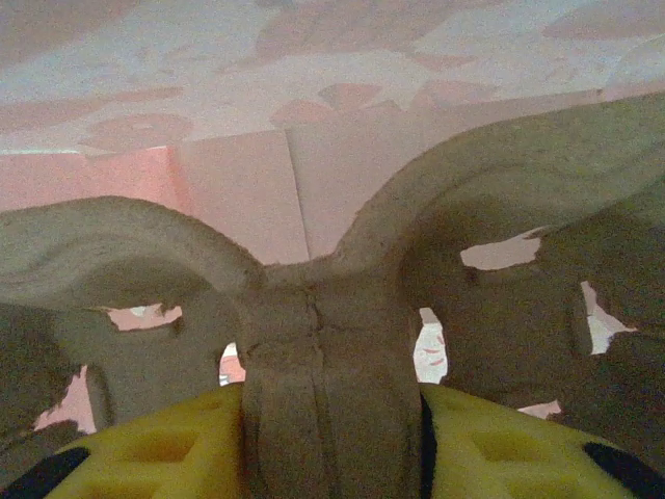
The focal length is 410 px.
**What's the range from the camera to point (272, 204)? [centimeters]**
21.9

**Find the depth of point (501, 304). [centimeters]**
10.0

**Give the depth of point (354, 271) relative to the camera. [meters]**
0.071

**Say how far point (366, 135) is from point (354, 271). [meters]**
0.146

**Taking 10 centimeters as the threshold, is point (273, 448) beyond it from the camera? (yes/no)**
No.

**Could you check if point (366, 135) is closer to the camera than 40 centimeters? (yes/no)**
Yes.

